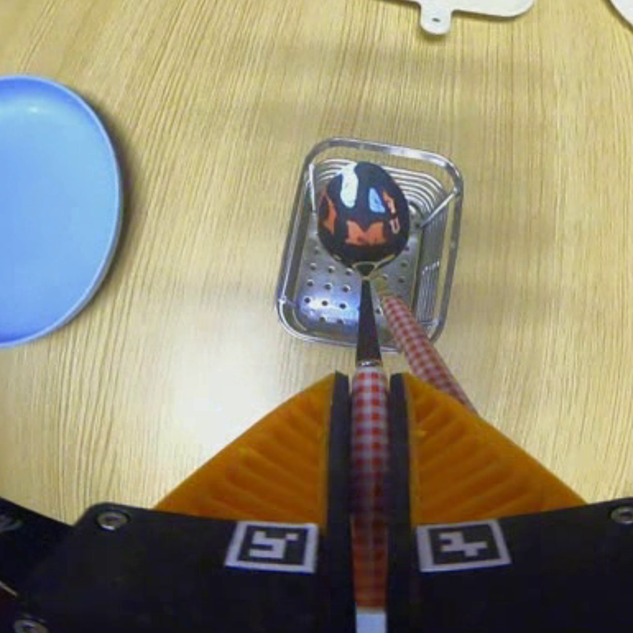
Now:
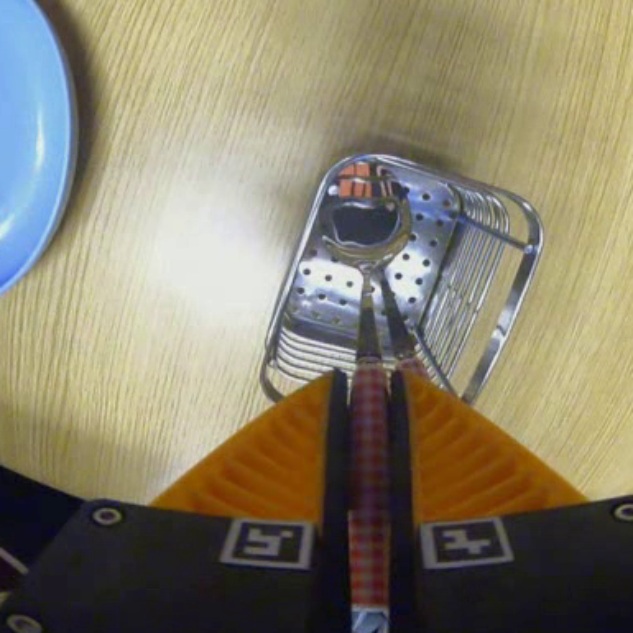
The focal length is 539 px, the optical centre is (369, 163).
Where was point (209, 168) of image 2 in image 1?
[226, 217]
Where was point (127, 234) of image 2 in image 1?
[164, 276]
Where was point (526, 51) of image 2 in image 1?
[452, 103]
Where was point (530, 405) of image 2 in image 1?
[534, 390]
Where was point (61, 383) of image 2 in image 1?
[106, 417]
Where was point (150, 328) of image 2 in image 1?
[187, 354]
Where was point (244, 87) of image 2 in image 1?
[245, 156]
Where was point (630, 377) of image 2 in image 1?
[623, 354]
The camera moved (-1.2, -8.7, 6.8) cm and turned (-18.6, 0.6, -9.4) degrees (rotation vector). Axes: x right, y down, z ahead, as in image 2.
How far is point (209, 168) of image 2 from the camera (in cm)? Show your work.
Same point in image 1: (226, 217)
Lens distortion: too large to triangulate
Estimated depth: about 26.0 cm
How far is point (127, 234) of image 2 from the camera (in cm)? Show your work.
Same point in image 1: (164, 276)
Lens distortion: too large to triangulate
Estimated depth: about 25.6 cm
